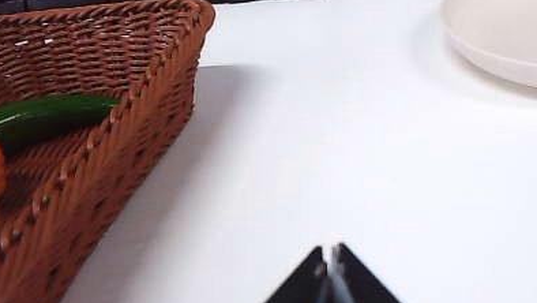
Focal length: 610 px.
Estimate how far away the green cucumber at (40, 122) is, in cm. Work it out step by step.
True size ≈ 2.6 cm
Opposite edges: (32, 99), (47, 140)
Size in the image = √((47 - 32)² + (140 - 99)²) = 44 px
Distance = focal length · true size / size in the image = 610 · 2.6 / 44 = 36.0 cm
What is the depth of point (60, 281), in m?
0.283
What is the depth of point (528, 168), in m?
0.316
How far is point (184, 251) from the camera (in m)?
0.306
